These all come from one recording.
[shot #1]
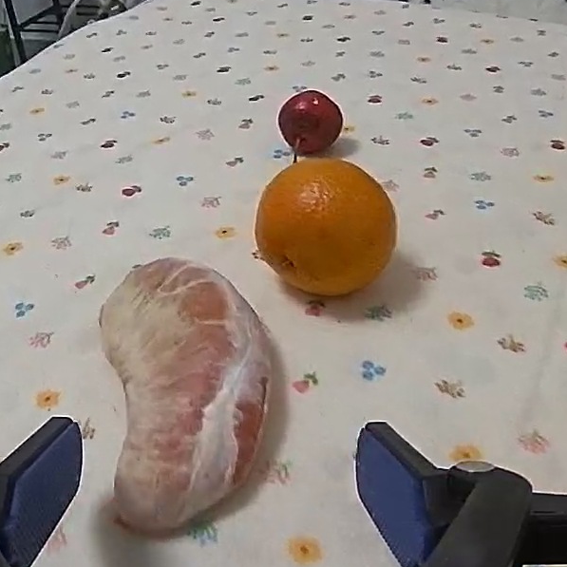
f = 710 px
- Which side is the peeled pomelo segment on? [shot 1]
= left
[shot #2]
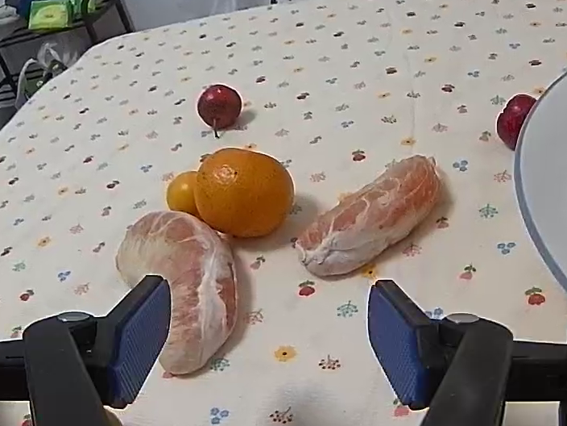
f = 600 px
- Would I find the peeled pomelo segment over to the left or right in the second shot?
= right
